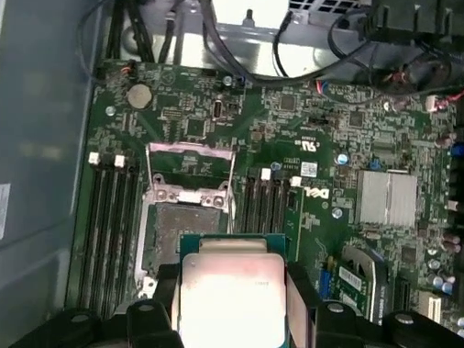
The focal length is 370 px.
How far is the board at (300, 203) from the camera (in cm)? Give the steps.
Physical size ≈ 30.0 cm
Opposite edges: (80, 185), (445, 216)
Size in pixels = √((445 − 80)² + (216 − 185)²) = 366 px
Distance = focal length × physical size ÷ size in pixels = 370 × 30.0 ÷ 366 = 30.3 cm
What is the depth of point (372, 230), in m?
0.294
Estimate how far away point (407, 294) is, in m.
0.286
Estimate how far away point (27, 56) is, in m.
0.203
